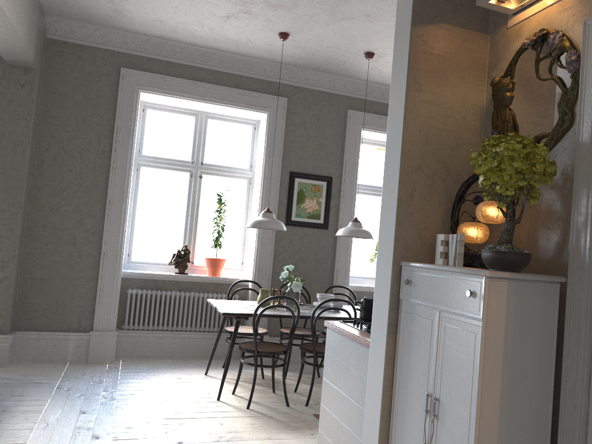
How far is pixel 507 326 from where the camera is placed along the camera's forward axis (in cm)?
187

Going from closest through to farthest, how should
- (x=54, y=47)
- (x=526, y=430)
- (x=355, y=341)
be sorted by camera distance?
1. (x=526, y=430)
2. (x=355, y=341)
3. (x=54, y=47)

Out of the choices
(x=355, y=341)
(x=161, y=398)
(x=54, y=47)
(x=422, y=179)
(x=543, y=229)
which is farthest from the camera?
(x=54, y=47)

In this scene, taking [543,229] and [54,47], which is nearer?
[543,229]

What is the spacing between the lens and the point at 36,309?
4933 mm

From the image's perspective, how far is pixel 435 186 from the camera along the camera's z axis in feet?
8.31

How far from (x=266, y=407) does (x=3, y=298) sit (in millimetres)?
2631

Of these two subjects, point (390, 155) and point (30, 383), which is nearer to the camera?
point (390, 155)

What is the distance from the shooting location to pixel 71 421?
3.50 meters

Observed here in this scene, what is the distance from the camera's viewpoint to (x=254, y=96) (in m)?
5.66

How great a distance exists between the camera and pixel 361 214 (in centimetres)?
1042

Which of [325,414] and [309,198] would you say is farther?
[309,198]

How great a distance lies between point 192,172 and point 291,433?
3266 mm

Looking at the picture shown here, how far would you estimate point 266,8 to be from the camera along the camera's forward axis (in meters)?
4.33

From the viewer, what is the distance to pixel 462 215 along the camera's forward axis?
2.58 meters

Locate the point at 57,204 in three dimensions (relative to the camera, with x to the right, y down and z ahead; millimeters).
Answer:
(-2550, -167, 5011)

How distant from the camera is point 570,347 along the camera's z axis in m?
1.92

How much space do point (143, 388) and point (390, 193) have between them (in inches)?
119

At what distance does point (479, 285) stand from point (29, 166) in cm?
453

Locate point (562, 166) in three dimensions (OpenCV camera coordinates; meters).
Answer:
(1.01, -0.23, 2.11)

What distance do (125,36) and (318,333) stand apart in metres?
3.59

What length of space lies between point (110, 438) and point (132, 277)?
2.38 metres

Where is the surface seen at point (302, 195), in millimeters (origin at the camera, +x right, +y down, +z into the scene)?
(-177, -300, 5849)
